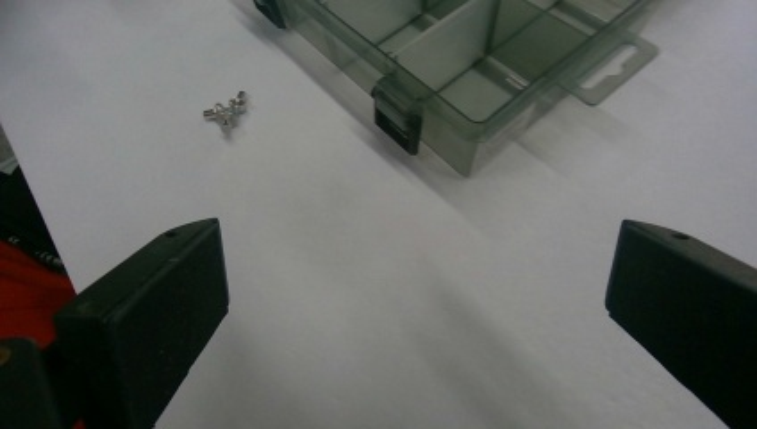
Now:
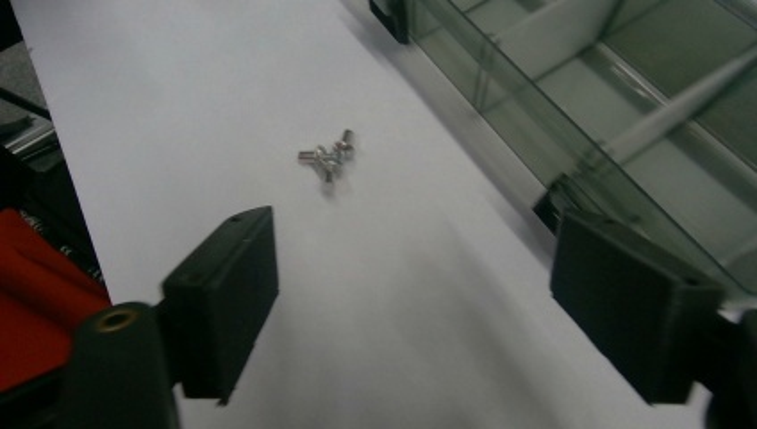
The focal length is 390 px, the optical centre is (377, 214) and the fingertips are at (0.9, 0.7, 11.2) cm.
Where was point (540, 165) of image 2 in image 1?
[367, 84]
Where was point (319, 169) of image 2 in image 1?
[220, 121]
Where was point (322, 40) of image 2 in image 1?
[222, 34]
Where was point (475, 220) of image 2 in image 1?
[339, 140]
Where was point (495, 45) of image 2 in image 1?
[324, 6]
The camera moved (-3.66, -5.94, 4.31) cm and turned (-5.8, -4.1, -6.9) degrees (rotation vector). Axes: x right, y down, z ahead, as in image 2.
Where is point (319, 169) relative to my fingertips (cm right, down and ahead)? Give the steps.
Match in image 1: (220, 121)
Lens distortion: small
With the camera's turn undone = (220, 121) rotated by (5.8, 4.1, 6.9) degrees = (262, 64)
Parallax in y = 64 - 169 = -105 px
Pixels from centre = 64 - 214 = -150 px
Depth = (focal length * move down - pixels from centre * move ahead) / parallax = (390 * (-5.94) - (-150) * 4.31) / (-105) = (-2316.6 - (-646.5)) / (-105) = -1670.1 / (-105) = 15.9 cm
Right of the camera = (x - centre x) * depth / focal length = (319 - 377) * 15.9 / 390 = -2.4 cm
Down from the camera = (y - centre y) * depth / focal length = (169 - 214) * 15.9 / 390 = -1.8 cm
Offset = (right, down, depth) - fingertips = (-2.4, -1.8, 15.9) - (0.9, 0.7, 11.2) = (-3.3, -2.5, 4.7) cm
Between the fingers? no
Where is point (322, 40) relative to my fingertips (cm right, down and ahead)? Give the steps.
Match in image 1: (222, 34)
Lens distortion: small
With the camera's turn undone = (222, 34) rotated by (5.8, 4.1, 6.9) degrees = (271, -28)
Parallax in y = -28 - 40 = -68 px
Pixels from centre = -28 - 214 = -242 px
Depth = (focal length * move down - pixels from centre * move ahead) / parallax = (390 * (-5.94) - (-242) * 4.31) / (-68) = (-2316.6 - (-1043.02)) / (-68) = -1273.58 / (-68) = 18.7 cm
Right of the camera = (x - centre x) * depth / focal length = (322 - 377) * 18.7 / 390 = -2.6 cm
Down from the camera = (y - centre y) * depth / focal length = (40 - 214) * 18.7 / 390 = -8.3 cm
Offset = (right, down, depth) - fingertips = (-2.6, -8.3, 18.7) - (0.9, 0.7, 11.2) = (-3.5, -9.0, 7.5) cm
Between the fingers? no
